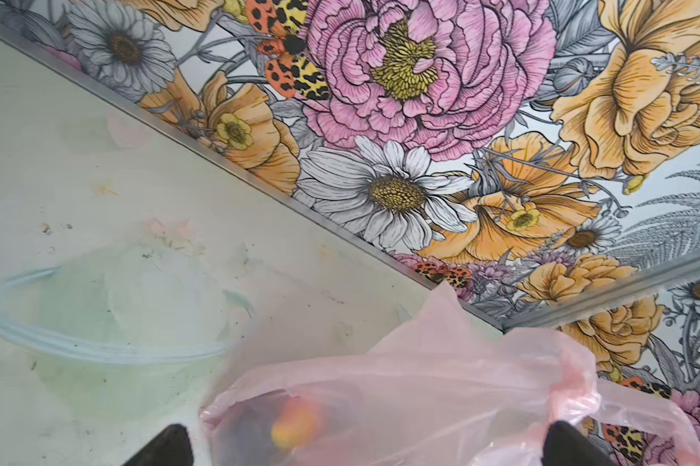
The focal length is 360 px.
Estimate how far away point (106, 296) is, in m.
0.407
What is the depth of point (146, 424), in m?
0.382
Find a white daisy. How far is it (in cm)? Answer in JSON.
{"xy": [377, 193], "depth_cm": 67.0}
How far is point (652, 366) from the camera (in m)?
0.754
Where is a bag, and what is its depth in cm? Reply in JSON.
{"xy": [384, 447], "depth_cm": 31.3}
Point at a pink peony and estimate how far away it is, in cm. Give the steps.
Pixel: (427, 34)
Edges: (307, 44), (554, 44)
Apparent size = 554 − 307 = 247 px
Physical size ≈ 32.0 cm
Depth = focal length × physical size ÷ apparent size = 360 × 32.0 ÷ 247 = 46.6 cm
